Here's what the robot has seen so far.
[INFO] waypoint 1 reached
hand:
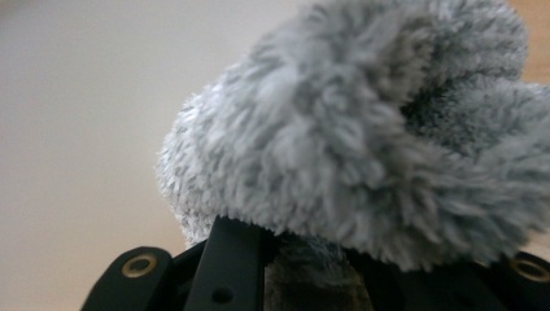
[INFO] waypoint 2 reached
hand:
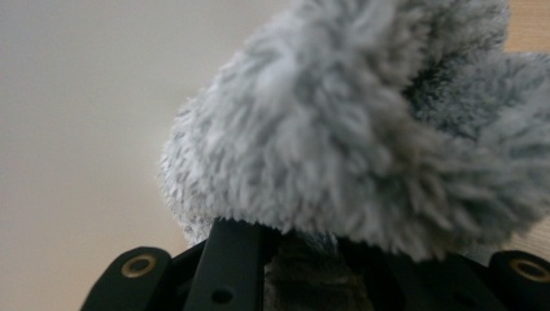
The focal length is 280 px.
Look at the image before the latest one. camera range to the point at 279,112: 0.06 m
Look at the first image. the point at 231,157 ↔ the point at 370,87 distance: 0.04 m
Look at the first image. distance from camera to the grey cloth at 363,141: 0.06 m
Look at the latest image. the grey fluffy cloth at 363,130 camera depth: 0.06 m
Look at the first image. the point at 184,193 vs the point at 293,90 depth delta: 0.02 m
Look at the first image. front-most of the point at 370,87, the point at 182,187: The point at 370,87
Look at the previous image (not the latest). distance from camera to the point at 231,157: 0.07 m
